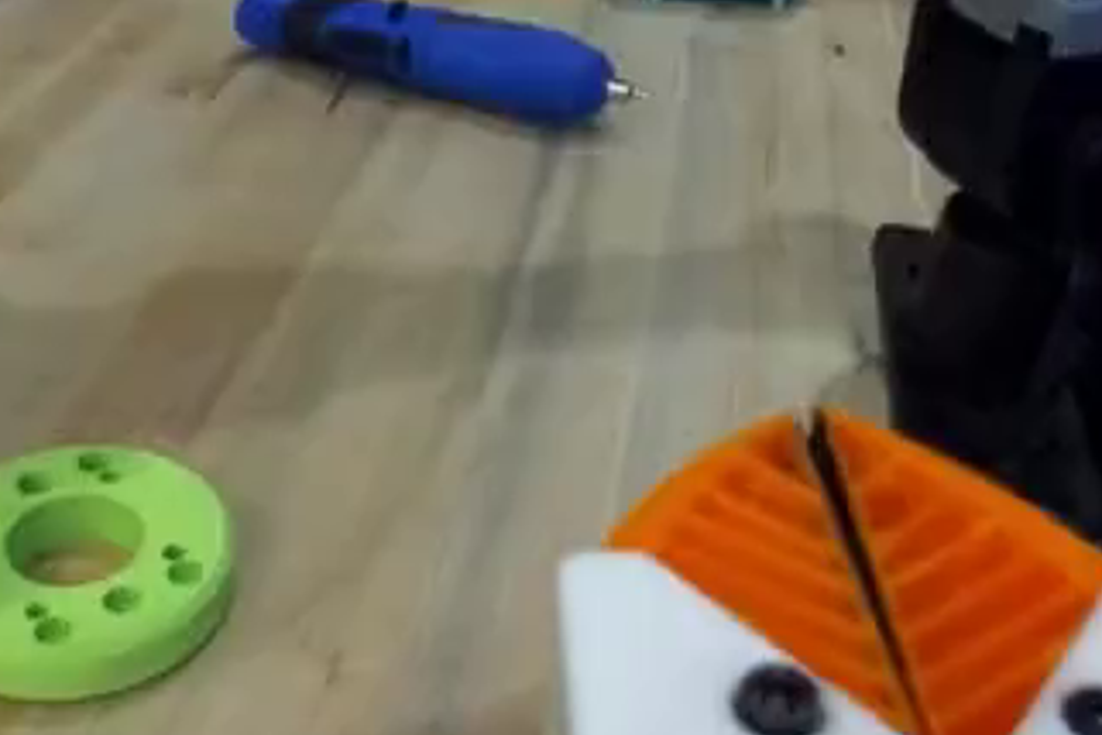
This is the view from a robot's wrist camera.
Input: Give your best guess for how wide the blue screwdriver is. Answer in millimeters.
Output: 41
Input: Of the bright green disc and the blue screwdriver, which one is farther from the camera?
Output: blue screwdriver
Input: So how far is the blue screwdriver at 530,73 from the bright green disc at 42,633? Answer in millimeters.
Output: 399
